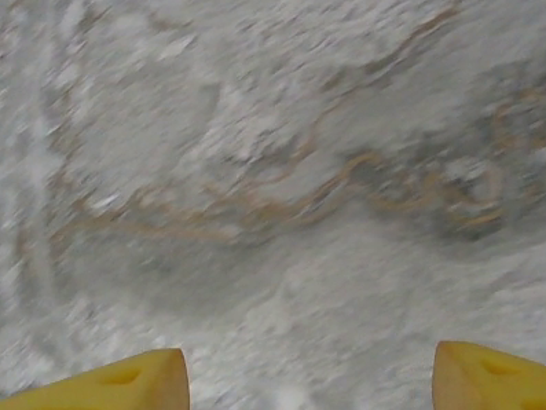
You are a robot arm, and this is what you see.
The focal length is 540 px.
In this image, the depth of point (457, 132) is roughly 0.16 m.
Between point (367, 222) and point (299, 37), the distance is 0.07 m.
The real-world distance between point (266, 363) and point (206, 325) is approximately 0.02 m.
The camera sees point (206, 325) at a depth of 0.18 m.
